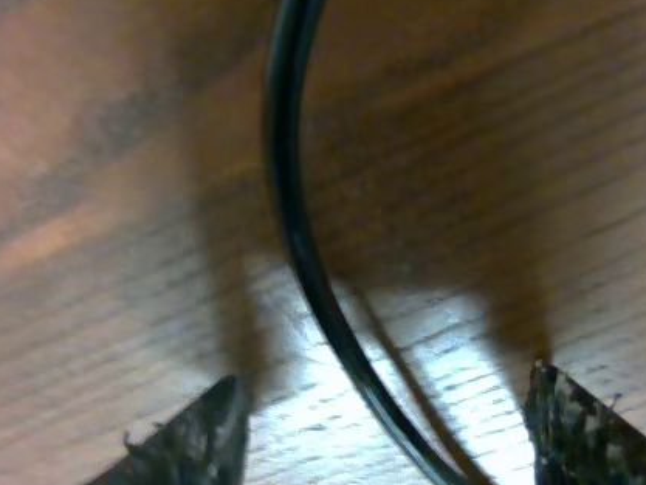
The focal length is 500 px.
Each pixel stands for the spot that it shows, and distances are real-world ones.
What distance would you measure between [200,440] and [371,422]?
0.040 metres

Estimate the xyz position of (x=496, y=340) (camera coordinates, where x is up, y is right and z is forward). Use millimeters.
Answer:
(-18, 33, 92)

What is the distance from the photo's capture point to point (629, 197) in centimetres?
7.9

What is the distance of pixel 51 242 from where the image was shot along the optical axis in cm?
9.6

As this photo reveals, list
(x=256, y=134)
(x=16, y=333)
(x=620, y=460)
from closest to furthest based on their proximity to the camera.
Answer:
(x=620, y=460) < (x=256, y=134) < (x=16, y=333)

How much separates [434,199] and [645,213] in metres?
0.036

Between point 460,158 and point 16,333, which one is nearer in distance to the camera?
point 460,158

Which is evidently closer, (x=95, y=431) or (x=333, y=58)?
(x=333, y=58)

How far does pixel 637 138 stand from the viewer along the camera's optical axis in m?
0.075

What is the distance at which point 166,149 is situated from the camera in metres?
0.086

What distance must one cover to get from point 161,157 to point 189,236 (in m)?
0.014

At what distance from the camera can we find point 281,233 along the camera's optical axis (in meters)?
0.088

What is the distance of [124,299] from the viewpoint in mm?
98

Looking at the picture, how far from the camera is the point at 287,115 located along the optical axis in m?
0.080

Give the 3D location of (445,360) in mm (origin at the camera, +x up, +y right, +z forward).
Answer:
(-23, 24, 95)

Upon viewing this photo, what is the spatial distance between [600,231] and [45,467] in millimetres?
126

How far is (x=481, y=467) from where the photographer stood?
0.104 metres

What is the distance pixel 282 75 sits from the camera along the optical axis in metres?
0.078

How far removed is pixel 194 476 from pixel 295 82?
0.195 feet

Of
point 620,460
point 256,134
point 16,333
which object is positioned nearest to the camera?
point 620,460

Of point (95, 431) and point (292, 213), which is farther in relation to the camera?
point (95, 431)

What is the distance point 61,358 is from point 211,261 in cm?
4.0

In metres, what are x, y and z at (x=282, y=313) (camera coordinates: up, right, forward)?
(-0.013, -0.007, 0.095)
